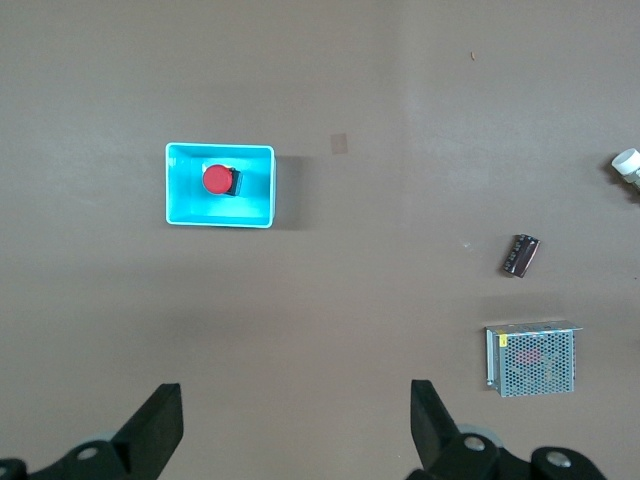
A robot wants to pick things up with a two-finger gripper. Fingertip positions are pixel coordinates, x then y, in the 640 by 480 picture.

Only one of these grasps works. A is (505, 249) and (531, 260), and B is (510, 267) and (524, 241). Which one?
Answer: A

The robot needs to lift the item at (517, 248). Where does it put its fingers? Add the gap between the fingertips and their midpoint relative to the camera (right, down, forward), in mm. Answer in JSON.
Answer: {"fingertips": [[503, 280], [531, 227]], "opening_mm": 89, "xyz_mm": [294, 15, 583]}

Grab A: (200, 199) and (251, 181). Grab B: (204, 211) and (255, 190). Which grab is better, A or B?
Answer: A

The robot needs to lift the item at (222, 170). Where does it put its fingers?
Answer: [[219, 201], [225, 158]]

